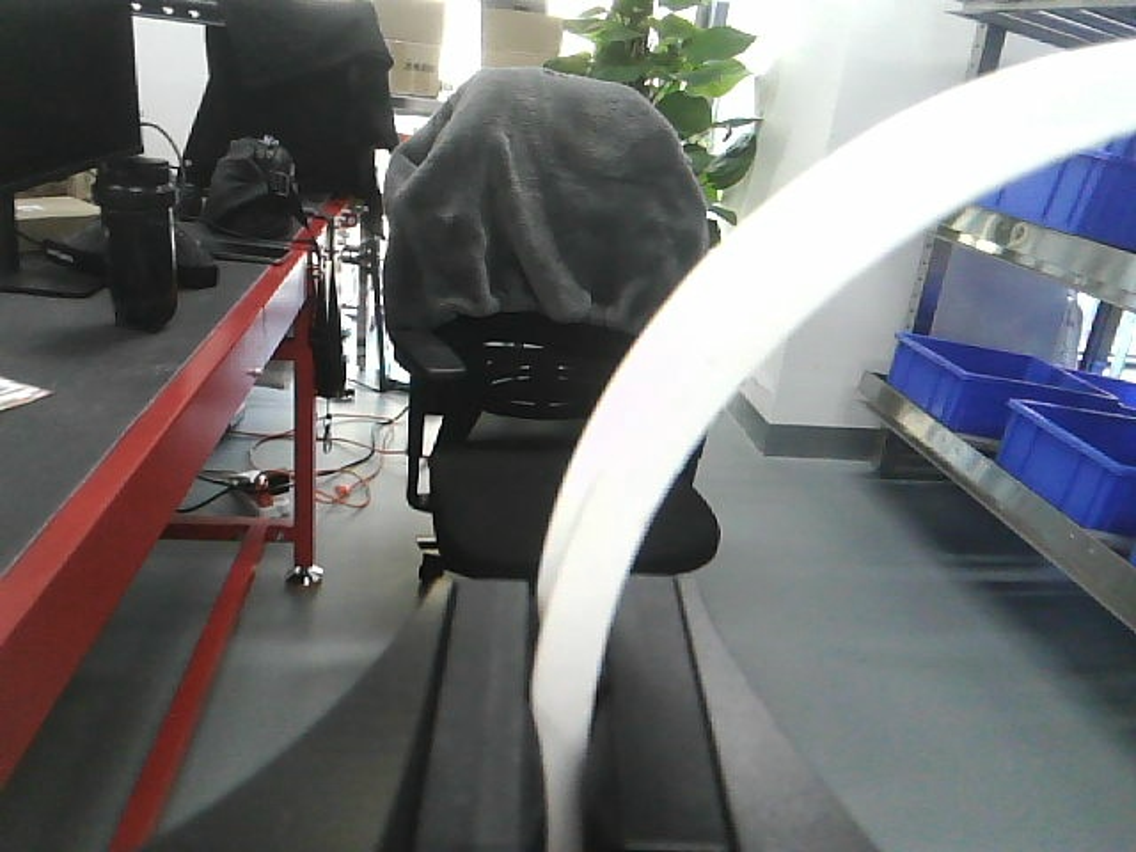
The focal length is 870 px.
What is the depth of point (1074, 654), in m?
1.935
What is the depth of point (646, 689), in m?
0.082
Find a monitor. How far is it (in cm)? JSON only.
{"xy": [63, 91], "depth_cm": 120.6}
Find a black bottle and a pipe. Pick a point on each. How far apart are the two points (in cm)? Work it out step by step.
Black bottle: pixel (141, 240), depth ≈ 106.2 cm
Pipe: pixel (613, 481), depth ≈ 8.5 cm
Gap across the image ≈ 52.4 cm
Depth gap = 106.2 - 8.5 = 97.7 cm
Straight-line distance = √(gap across the image² + depth gap²) = √(52.4² + 97.7²) = 110.9 cm
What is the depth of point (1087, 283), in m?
1.730
